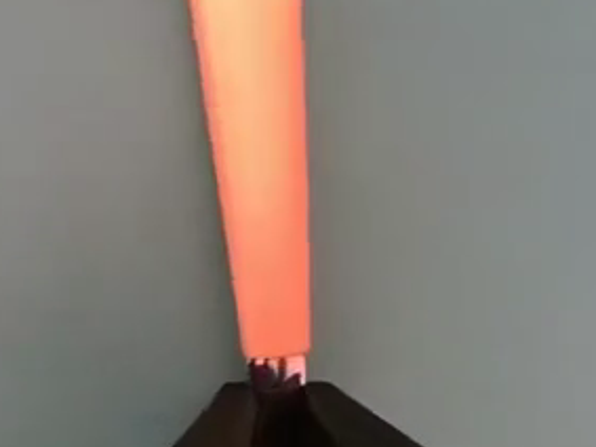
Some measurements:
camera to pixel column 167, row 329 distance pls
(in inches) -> 3.8 in
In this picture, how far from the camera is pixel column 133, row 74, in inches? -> 3.9 in
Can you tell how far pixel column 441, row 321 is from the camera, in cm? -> 11.0 cm
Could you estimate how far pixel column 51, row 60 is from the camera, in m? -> 0.096 m
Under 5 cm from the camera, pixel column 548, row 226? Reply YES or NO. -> NO
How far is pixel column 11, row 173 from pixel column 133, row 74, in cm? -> 2.3 cm
